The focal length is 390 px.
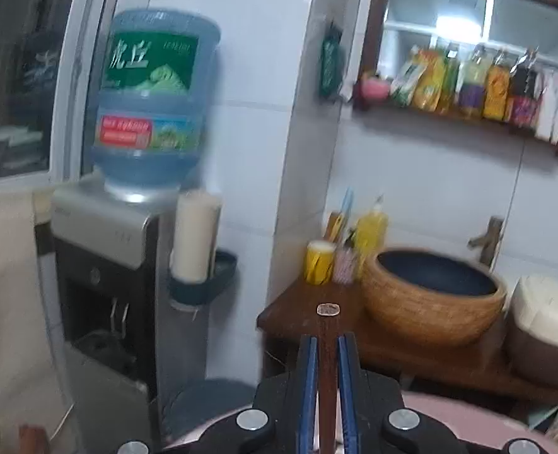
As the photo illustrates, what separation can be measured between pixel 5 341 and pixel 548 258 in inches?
62.38

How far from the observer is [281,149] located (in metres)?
0.89

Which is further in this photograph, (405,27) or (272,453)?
(405,27)

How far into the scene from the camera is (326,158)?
118.2 centimetres

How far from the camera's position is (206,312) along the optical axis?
105.1 cm

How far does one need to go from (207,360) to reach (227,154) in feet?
1.98

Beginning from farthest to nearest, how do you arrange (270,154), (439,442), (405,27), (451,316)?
(405,27), (270,154), (451,316), (439,442)

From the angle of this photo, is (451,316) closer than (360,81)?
Yes

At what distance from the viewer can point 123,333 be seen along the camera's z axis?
32.74 inches

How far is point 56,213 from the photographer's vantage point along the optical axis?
2.644 ft

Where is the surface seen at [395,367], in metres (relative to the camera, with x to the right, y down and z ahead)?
(0.256, 0.316, 0.800)

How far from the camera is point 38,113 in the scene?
2.685 ft

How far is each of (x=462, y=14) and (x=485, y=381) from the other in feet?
3.53

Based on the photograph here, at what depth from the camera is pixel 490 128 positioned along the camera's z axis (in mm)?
960

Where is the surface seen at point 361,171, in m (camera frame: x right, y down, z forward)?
(0.264, -0.181, 1.221)

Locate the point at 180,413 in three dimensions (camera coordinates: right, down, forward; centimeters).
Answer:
(-27.5, 48.6, 91.8)

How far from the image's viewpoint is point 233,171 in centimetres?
94.3

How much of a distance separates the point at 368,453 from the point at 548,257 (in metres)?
1.28

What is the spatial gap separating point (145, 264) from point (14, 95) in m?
0.55

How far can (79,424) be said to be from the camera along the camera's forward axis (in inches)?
38.66

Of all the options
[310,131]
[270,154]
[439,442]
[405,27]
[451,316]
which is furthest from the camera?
[405,27]

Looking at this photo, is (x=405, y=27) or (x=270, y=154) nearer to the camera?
(x=270, y=154)

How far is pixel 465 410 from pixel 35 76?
1.23m
